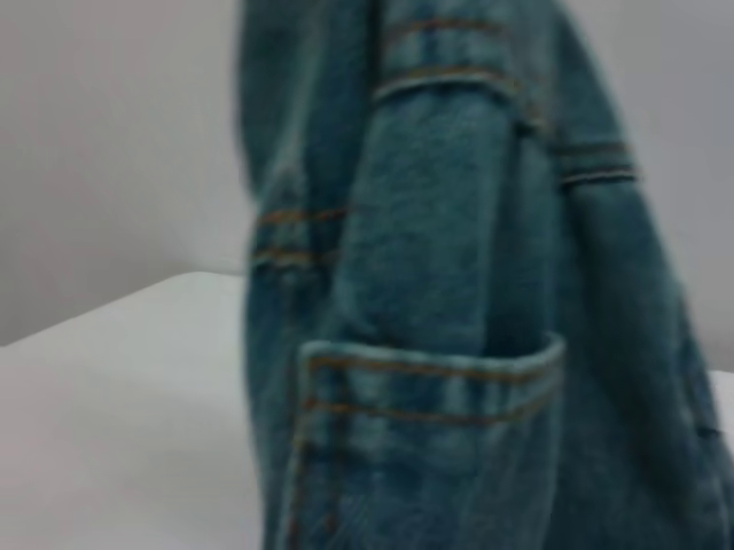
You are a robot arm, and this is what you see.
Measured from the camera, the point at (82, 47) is 66 centimeters away.
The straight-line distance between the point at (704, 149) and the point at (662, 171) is 3 centimeters.
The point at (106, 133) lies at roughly 68 centimeters from the camera.
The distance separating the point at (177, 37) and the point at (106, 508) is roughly 43 centimeters.
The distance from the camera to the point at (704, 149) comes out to 47 centimeters.
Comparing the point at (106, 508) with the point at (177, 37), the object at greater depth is the point at (177, 37).
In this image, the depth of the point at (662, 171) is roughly 48 centimeters.
